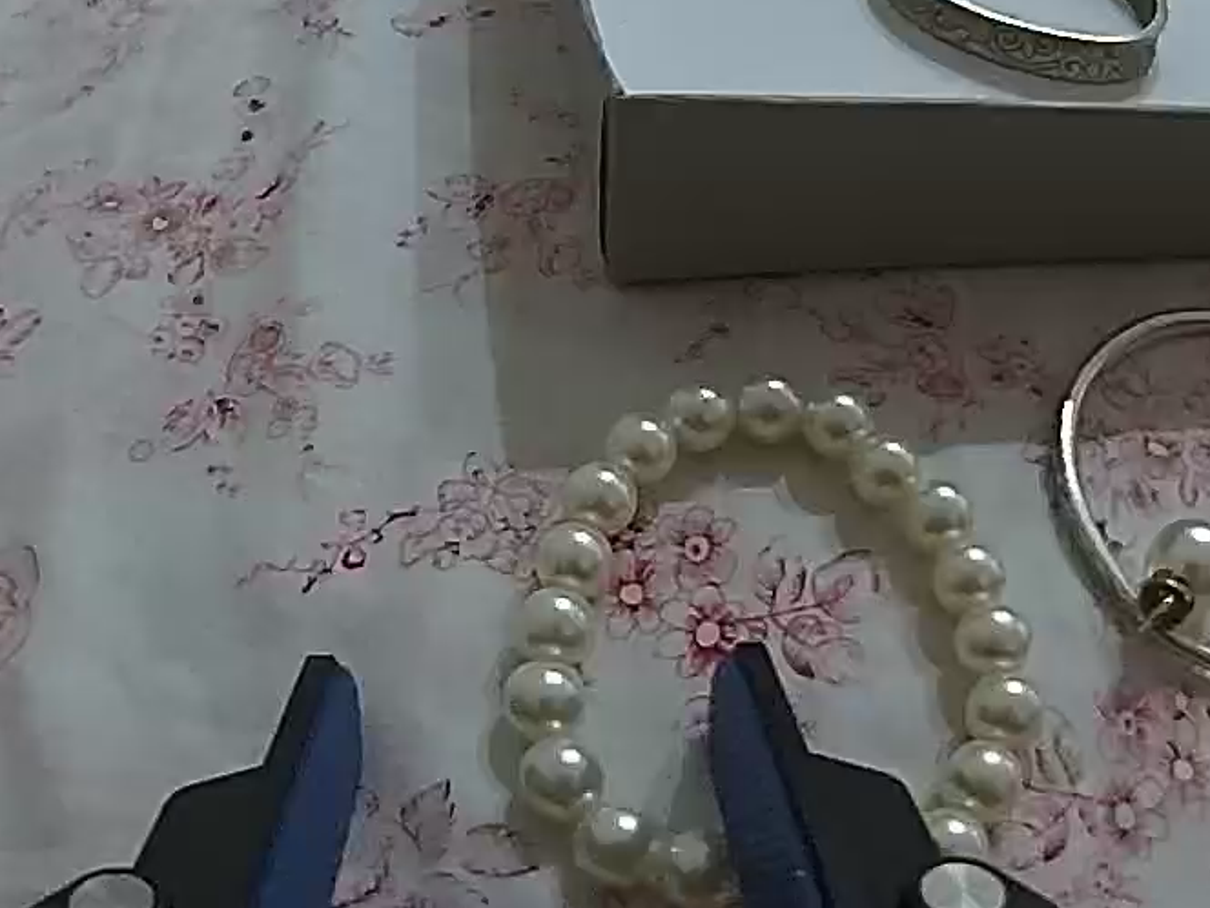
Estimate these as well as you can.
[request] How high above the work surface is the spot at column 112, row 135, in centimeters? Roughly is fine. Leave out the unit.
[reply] 0
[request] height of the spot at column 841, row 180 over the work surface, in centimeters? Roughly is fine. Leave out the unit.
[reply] 2
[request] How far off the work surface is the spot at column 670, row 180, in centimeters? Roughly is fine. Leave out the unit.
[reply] 2
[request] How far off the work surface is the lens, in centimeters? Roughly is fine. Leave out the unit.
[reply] 12
